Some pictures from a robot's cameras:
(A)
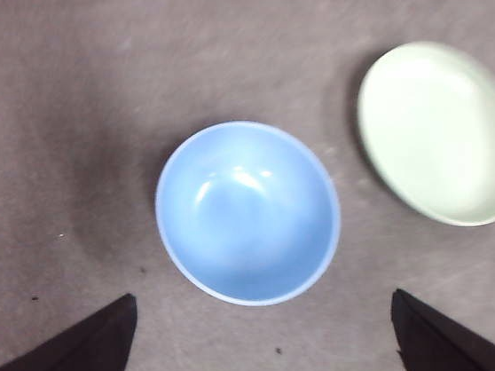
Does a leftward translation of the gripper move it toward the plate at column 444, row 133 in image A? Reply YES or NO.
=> NO
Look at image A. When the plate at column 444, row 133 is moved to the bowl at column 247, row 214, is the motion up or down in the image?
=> down
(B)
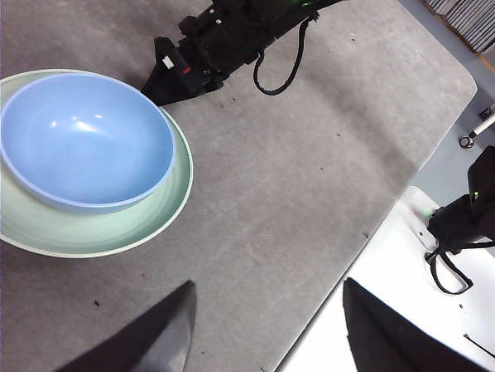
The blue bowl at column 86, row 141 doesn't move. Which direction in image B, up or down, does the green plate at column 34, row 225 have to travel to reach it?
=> up
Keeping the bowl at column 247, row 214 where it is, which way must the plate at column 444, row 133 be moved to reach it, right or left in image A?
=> left
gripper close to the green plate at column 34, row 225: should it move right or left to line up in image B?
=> left
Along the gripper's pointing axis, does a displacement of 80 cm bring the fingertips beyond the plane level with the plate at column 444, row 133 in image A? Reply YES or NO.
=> YES
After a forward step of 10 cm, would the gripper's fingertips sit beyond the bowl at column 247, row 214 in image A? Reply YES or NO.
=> NO
